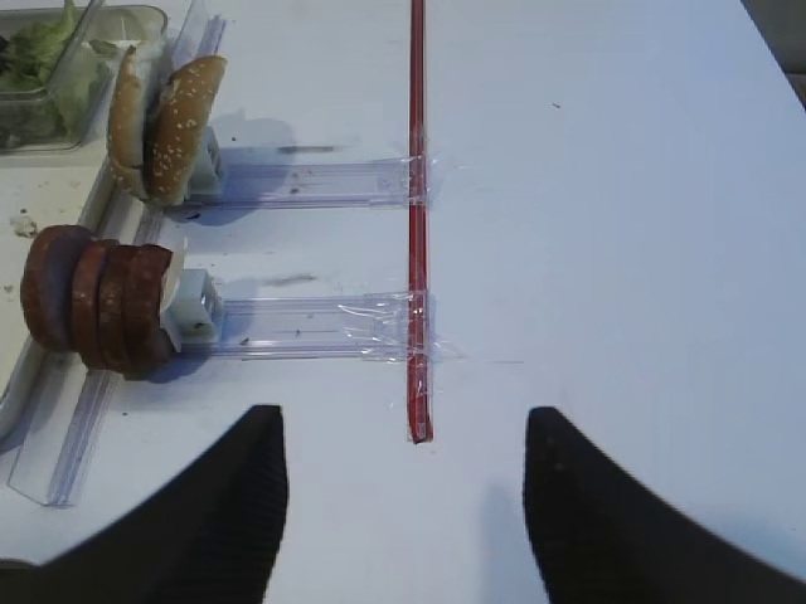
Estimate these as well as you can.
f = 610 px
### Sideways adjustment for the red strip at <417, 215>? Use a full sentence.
The arm's lateral step to align the jaws with the red strip at <417, 215> is 9 mm right.

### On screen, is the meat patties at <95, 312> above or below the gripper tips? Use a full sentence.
The meat patties at <95, 312> appears above the gripper tips in the picture.

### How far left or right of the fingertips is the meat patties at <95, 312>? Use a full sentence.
Measured sideways from the fingers, the position of the meat patties at <95, 312> is 139 mm left.

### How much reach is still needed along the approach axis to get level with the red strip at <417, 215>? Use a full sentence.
Ignoring sideways offset, the red strip at <417, 215> is ahead of the fingertips along the gripper's pointing direction by 273 mm.

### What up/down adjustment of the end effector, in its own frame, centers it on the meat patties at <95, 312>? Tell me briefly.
Move the gripper 41 mm down.

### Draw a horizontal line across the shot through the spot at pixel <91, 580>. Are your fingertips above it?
Yes.

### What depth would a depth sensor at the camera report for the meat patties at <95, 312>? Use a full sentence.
From the viewpoint of this photo, the meat patties at <95, 312> are 279 mm away.

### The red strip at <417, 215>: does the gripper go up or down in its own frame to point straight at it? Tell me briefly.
Go down.

